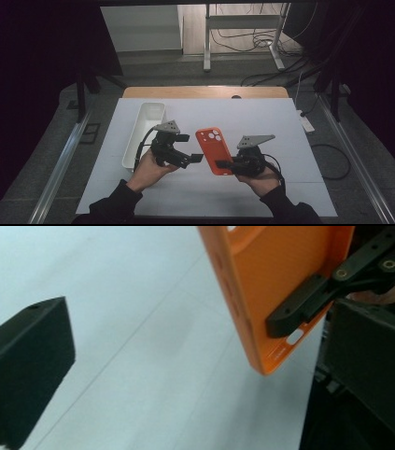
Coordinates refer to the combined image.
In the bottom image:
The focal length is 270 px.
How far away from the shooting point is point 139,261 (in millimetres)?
339

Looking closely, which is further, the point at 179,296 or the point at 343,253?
the point at 179,296

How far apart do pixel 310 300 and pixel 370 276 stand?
0.111ft

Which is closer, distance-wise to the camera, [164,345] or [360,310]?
[360,310]

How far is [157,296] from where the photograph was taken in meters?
0.318

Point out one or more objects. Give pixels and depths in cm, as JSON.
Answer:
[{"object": "case", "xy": [284, 263], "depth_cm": 13.5}]

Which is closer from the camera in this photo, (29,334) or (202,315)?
(29,334)

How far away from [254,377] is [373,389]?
0.755 feet

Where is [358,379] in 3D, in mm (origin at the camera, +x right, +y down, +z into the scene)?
(46, 12, 80)

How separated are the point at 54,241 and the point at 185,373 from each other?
0.220 meters

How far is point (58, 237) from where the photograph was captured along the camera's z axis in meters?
0.314

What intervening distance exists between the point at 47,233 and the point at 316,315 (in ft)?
1.026

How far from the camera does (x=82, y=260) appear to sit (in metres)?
0.309

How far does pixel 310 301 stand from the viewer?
153mm

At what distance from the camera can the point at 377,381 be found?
0.248ft

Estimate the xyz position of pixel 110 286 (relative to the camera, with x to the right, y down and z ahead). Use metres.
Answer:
(-0.099, -0.058, 0.302)

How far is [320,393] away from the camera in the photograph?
338mm

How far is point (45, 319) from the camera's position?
0.250 feet
